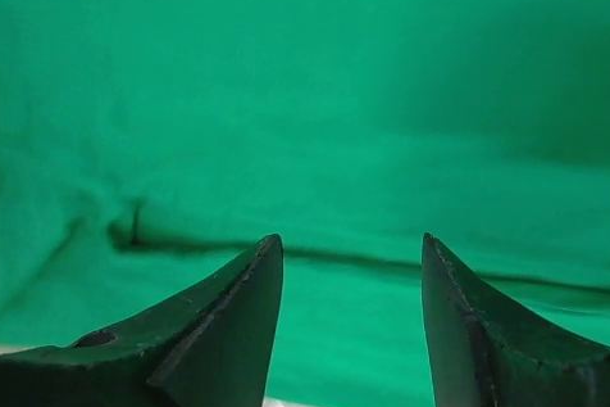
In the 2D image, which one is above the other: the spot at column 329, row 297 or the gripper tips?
the gripper tips

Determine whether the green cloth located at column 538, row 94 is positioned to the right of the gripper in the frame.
yes

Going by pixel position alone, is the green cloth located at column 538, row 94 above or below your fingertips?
above

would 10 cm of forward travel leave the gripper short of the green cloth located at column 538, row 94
no

